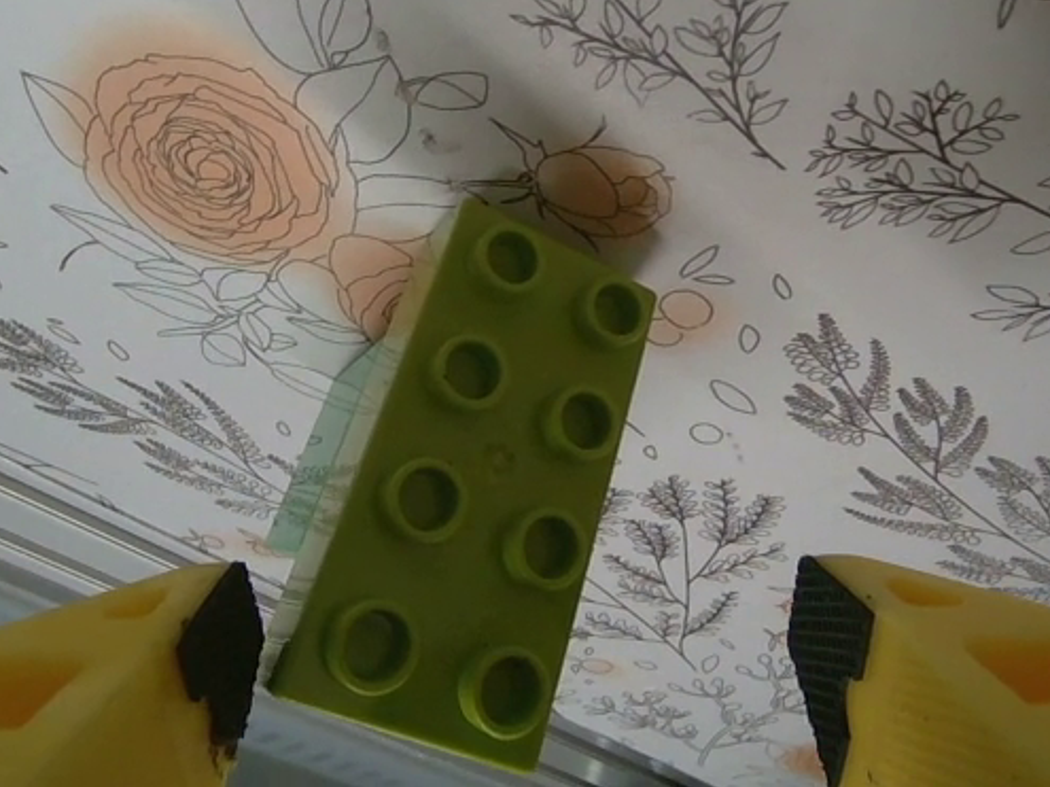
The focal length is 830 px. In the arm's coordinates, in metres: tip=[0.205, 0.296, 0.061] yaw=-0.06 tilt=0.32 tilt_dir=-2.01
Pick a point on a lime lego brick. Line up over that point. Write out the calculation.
Lime lego brick: at (431, 633)
Where the gripper would land: (525, 597)
Gap right in the picture ≈ -0.010 m
Gap up in the picture ≈ -0.001 m
Picture right, in the arm's axes = (cos(yaw), sin(yaw)) = (cos(-0.06), sin(-0.06)) = (0.998, -0.060)
Picture up, in the arm's axes = (-sin(yaw), cos(yaw)) = (0.060, 0.998)
Move = gap right × picture right + gap up × picture up = -0.010 × (0.998, -0.060) + (-0.001) × (0.060, 0.998) = (-0.010, 0.000) m
New position = tip + move = (0.205, 0.296) + (-0.010, 0.000) = (0.195, 0.296) m
Length of the move = √((-0.010)² + 0.000²) = 0.010 m
Lined up before moving (within 0.02 m)? 0.010 < 0.02, so yes
